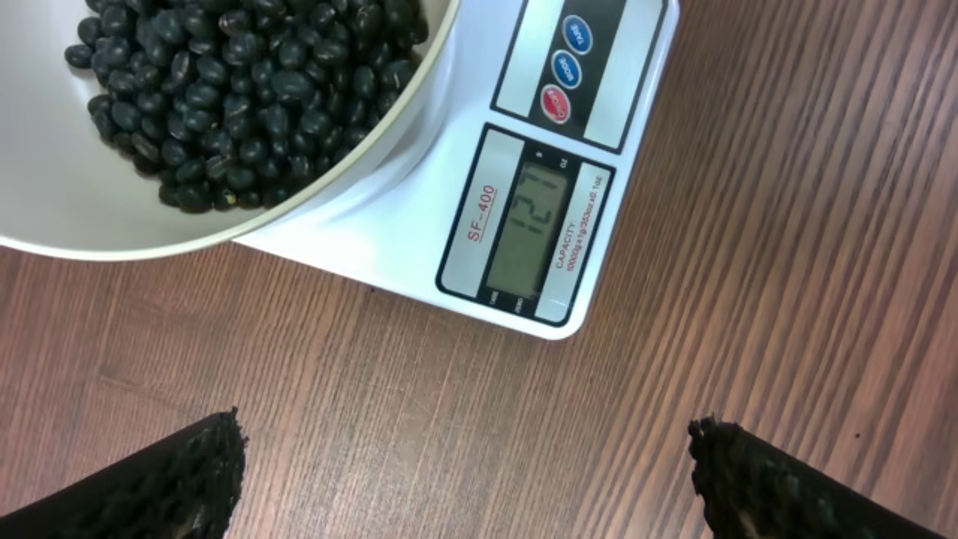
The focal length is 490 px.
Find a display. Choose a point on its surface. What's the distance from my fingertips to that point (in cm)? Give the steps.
Where the fingertips would meet: pixel (476, 442), depth ~ 9.5 cm
Display: pixel (517, 270), depth ~ 19.2 cm
Ahead = object depth - fingertip depth = 19.2 - 9.5 = 9.7 cm
Right of the fingertips ~ 1.5 cm
Down from the fingertips ~ -3.4 cm
Distance = sqrt(ahead**2 + right**2 + down**2) = sqrt(9.7**2 + 1.5**2 + (-3.4)**2) = 10.4 cm
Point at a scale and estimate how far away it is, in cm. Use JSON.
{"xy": [470, 229], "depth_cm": 18.9}
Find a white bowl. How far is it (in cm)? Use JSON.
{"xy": [84, 211], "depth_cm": 13.7}
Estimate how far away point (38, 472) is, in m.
0.21
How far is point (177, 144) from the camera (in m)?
0.16
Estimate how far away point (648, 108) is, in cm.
19.4
